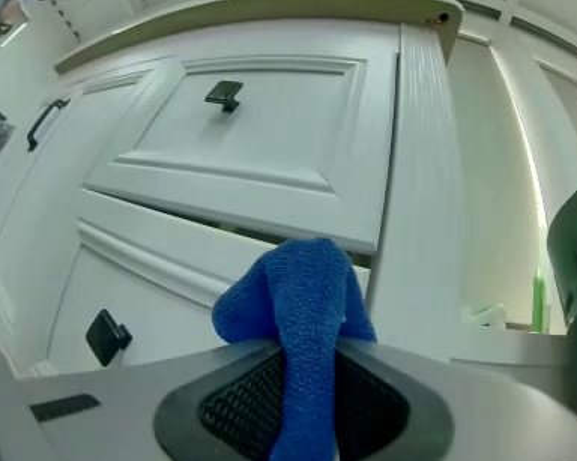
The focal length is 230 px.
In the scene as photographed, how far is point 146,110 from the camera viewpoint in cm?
22.7

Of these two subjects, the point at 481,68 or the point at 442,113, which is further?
the point at 481,68

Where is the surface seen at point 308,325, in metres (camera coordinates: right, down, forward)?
(0.008, 0.039, 0.089)

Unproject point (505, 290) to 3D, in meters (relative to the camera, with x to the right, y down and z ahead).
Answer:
(0.810, 0.237, 0.627)

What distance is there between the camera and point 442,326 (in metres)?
0.10

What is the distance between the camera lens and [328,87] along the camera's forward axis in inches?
7.48

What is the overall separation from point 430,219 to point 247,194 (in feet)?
0.40

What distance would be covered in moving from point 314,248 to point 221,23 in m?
0.42

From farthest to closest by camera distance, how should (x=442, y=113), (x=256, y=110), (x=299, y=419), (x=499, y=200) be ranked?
1. (x=499, y=200)
2. (x=256, y=110)
3. (x=442, y=113)
4. (x=299, y=419)

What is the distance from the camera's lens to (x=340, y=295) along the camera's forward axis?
0.311ft

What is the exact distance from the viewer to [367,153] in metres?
0.15

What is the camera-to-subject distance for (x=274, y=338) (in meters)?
0.10

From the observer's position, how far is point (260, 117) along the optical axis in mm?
192

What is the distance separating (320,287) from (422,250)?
0.237 ft

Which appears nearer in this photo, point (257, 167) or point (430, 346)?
point (430, 346)

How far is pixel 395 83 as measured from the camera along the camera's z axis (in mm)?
178

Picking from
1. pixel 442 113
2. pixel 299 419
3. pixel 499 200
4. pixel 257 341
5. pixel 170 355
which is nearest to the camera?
pixel 299 419

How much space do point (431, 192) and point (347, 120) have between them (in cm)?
8.8

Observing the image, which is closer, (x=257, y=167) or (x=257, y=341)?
(x=257, y=341)

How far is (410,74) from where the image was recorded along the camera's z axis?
0.18 meters

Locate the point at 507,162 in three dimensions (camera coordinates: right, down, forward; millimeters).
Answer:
(1051, -324, 790)

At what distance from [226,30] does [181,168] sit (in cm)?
27.2

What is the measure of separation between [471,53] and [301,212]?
2.11 meters
